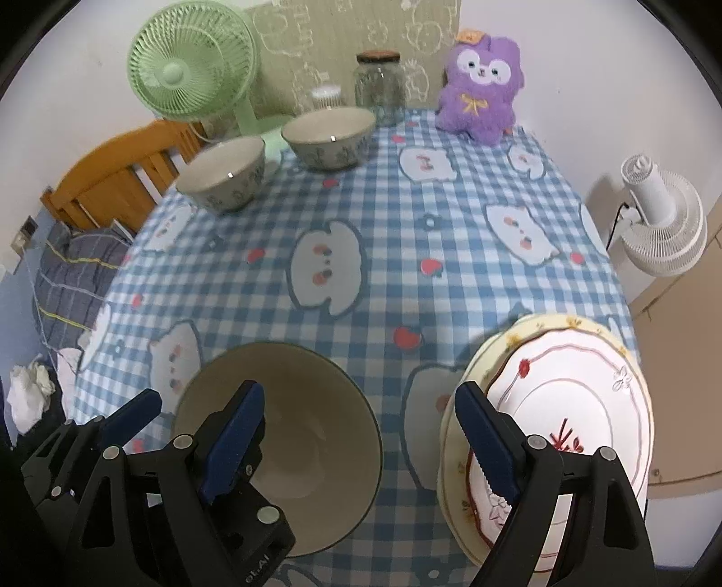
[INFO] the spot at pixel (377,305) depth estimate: 24.6 centimetres
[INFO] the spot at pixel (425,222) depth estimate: 29.1 centimetres
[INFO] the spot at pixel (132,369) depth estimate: 23.3 centimetres
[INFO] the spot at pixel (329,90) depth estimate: 37.7 centimetres
